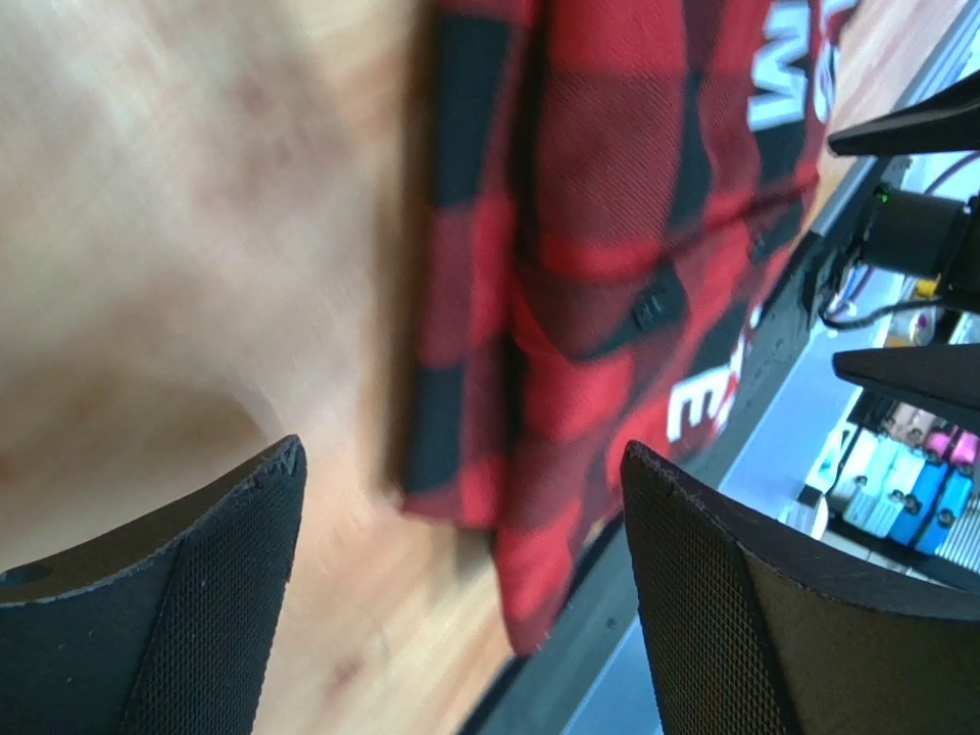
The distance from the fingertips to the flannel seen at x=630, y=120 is 0.09 meters.
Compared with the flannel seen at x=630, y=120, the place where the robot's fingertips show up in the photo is lower.
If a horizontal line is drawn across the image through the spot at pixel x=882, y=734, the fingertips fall above it.
